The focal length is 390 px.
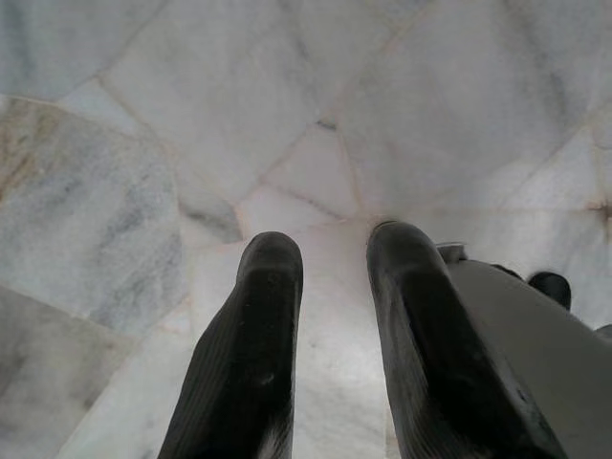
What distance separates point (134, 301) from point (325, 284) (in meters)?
0.335

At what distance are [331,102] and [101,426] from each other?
69.8cm

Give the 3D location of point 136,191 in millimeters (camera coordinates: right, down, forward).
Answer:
(-299, -68, 660)

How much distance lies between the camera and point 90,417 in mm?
689

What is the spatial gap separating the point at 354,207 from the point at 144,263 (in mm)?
372

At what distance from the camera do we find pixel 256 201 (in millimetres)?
646

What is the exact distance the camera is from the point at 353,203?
2.081 ft

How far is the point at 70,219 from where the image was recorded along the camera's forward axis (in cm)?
67.0

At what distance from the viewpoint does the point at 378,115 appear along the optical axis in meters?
0.625

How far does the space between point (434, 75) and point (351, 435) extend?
2.028 ft

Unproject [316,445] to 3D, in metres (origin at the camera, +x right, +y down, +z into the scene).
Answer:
(0.010, 0.371, 0.667)

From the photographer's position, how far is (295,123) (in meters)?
0.634

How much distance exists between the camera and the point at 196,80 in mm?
644

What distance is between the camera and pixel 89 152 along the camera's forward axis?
66.2 cm

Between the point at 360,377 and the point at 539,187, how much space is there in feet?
1.402

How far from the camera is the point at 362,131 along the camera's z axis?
0.627m

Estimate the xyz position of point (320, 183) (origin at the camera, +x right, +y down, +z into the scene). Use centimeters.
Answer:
(1.7, -7.9, 63.6)

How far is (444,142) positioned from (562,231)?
240 millimetres
